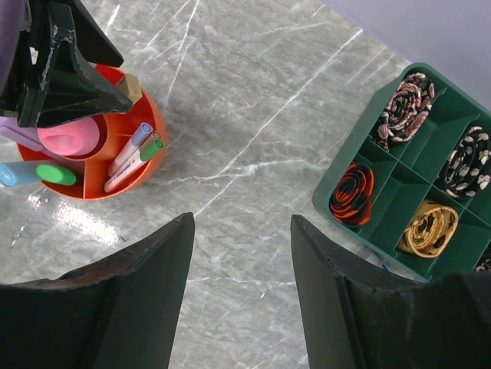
> From the tips of the fingers, how far is it to the dark green tray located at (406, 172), in cm? Leave out the unit.
34.7
> How far is the pink cap from the end of the gripper fingers, in cm? Leave out the unit.
19.9
> Could you work out how far sideways the hand has to go to line up with the blue-capped marker located at (143, 131), in cm? Leave out the unit. Use signs: + is right.
-10.4
> What is the distance between the camera and the blue-capped marker located at (143, 131), in cm? Leave out the unit.
30.3
